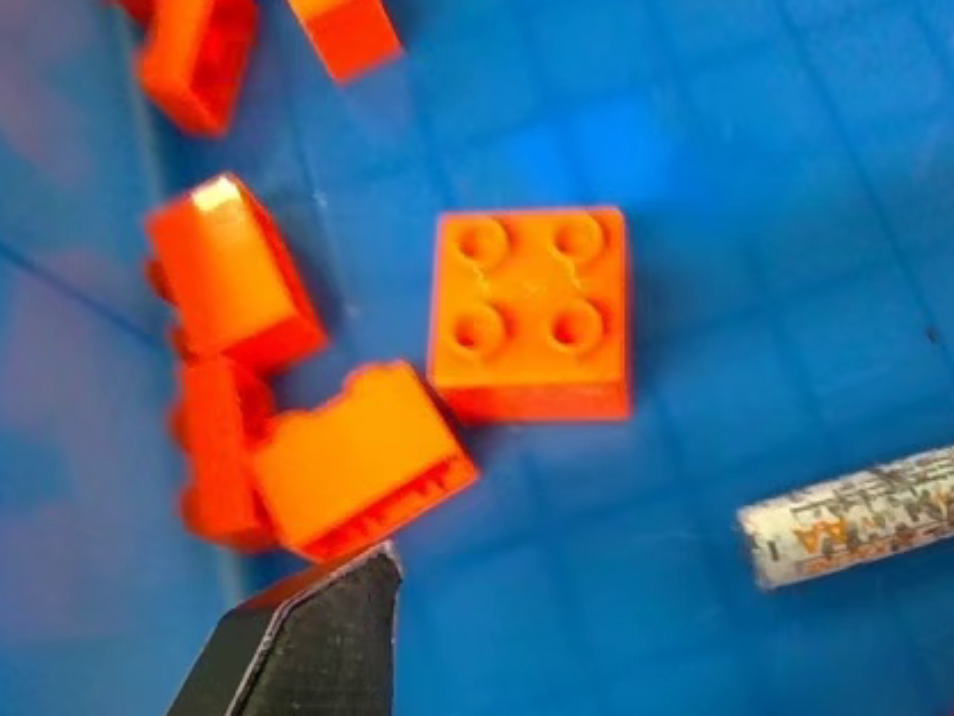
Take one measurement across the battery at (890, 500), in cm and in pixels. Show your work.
True size ~ 1.4 cm
Edges: (880, 464), (905, 552)
Apparent size = sqrt((905 - 880)**2 + (552 - 464)**2) = 91 px
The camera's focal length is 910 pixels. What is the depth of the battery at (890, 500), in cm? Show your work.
Depth = focal length * true size / apparent size = 910 * 1.4 / 91 = 14.0 cm
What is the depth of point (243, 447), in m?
0.147
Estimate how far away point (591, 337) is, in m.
0.141
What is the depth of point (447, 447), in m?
0.144
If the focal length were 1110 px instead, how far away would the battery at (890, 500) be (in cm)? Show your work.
Depth = focal length * true size / apparent size = 1110 * 1.4 / 91 = 17.1 cm
